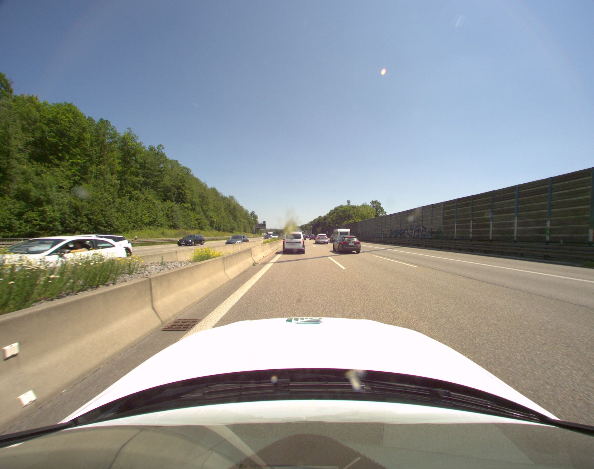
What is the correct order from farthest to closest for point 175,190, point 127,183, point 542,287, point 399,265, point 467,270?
point 175,190
point 127,183
point 399,265
point 467,270
point 542,287

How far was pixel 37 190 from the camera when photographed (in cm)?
2490

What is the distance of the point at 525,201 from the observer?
1509cm

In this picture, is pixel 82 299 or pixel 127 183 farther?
pixel 127 183

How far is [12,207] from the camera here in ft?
77.4

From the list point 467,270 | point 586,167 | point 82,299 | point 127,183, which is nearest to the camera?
point 82,299

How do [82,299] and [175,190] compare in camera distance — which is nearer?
[82,299]

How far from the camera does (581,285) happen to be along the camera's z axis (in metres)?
6.40

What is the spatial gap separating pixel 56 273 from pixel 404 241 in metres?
31.3

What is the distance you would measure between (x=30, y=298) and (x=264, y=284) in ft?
15.7

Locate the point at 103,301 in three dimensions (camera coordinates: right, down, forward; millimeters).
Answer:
(-2532, 868, 2842)

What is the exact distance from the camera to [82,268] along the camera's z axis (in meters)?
3.65

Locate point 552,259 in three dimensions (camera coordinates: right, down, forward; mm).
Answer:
(14074, 1429, 12453)

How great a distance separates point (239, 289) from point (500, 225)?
20.2 m

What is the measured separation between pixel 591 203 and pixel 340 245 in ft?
44.9

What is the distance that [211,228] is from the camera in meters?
73.4

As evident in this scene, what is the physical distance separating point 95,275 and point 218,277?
10.3 feet

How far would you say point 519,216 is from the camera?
15533 mm

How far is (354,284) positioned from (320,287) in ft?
3.57

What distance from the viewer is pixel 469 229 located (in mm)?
20080

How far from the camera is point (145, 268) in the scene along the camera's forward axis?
579 cm

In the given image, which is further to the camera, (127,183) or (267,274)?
(127,183)

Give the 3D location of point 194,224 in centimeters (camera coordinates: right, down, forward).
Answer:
(-2901, -239, 6065)
